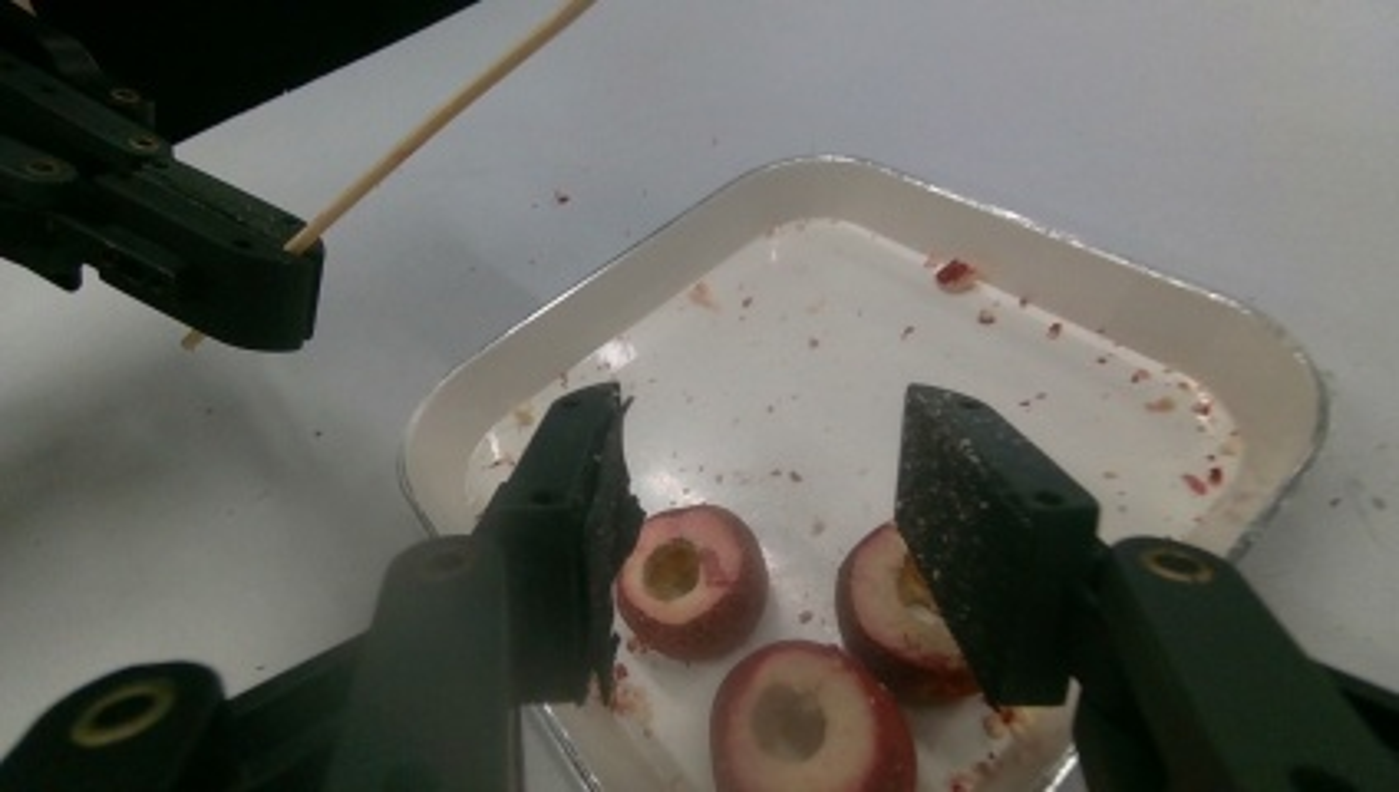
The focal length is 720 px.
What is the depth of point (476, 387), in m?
0.18
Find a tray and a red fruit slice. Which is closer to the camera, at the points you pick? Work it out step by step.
Tray: pixel (770, 318), depth ≈ 19.1 cm
Red fruit slice: pixel (895, 635), depth ≈ 11.3 cm
Depths: 11.3 < 19.1
Closer: red fruit slice
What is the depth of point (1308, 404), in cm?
12.5
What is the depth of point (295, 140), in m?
0.36
